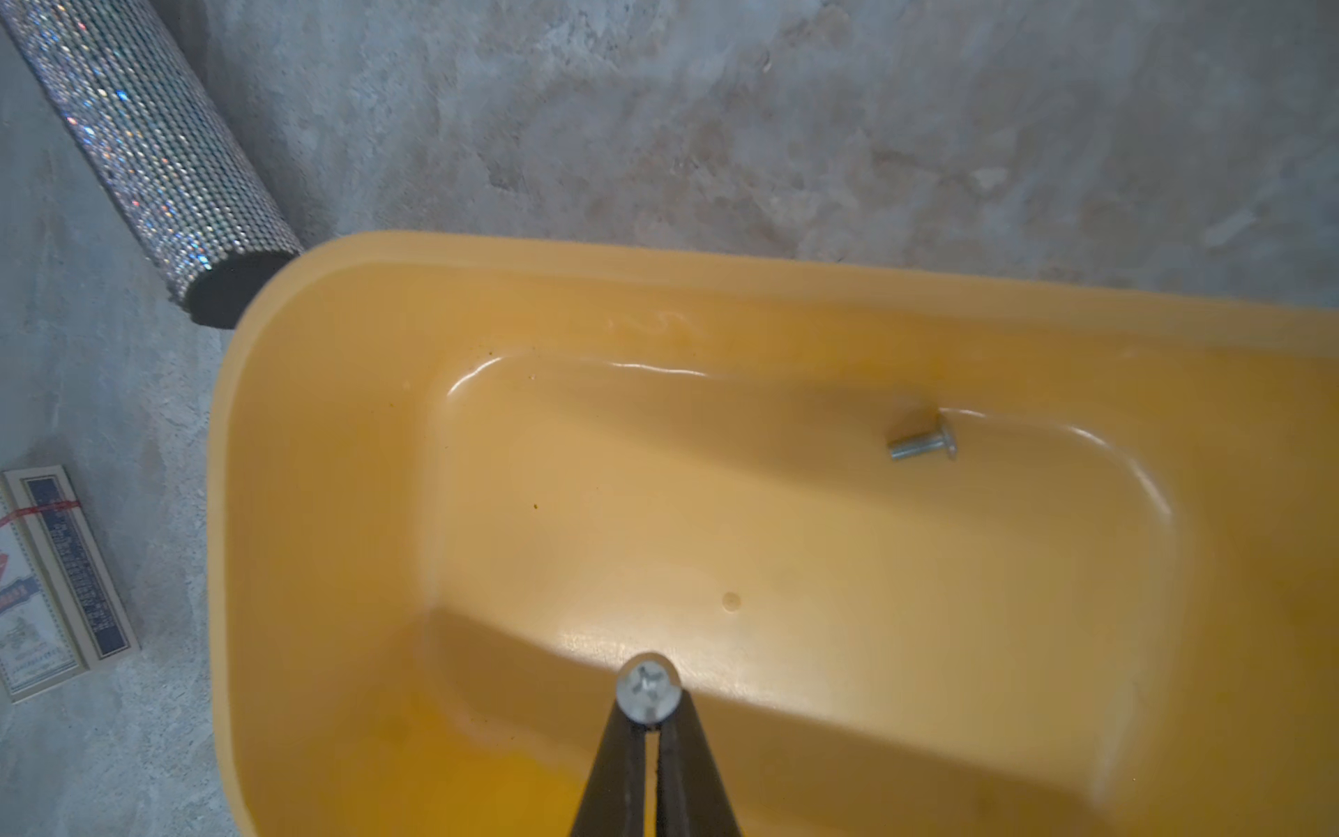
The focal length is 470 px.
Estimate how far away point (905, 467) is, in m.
0.132
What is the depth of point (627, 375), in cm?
14.5
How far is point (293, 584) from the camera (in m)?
0.132
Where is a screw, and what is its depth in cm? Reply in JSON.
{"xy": [648, 692], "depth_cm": 8.5}
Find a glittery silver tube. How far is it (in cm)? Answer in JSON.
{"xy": [132, 102], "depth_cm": 14.5}
